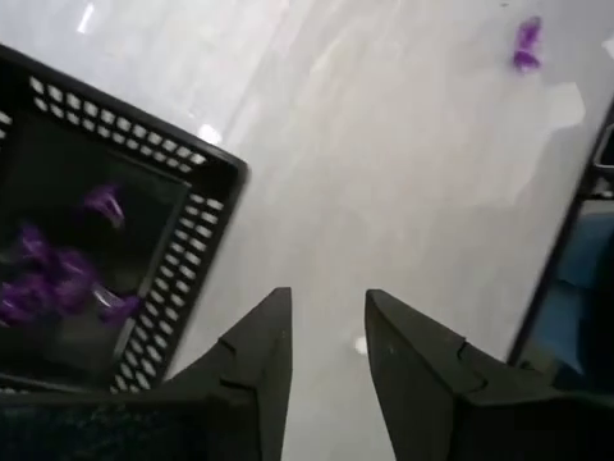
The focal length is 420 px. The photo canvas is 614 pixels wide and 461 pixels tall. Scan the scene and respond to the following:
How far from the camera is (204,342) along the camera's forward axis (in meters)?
0.24

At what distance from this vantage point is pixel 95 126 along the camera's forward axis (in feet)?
0.61

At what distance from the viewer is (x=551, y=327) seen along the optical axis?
37.8 cm

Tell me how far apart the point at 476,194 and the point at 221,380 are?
0.30 m

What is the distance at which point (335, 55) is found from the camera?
25.6cm

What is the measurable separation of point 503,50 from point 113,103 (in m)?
0.28

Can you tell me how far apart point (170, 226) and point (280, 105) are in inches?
3.74

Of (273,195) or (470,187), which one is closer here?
(273,195)

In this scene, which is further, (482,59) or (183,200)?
(482,59)

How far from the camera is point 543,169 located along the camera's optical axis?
35.3cm

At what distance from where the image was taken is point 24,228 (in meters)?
0.19

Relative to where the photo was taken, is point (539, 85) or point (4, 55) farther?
point (539, 85)

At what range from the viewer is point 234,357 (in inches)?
2.66

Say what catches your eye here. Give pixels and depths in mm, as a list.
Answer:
- black basket (136, 141): 191 mm

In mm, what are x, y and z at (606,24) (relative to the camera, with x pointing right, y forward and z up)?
(256, 361, 175)

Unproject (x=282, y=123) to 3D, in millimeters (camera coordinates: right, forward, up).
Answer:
(-15, 248, 64)

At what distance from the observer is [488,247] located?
1.106 feet

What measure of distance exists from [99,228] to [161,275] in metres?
0.04
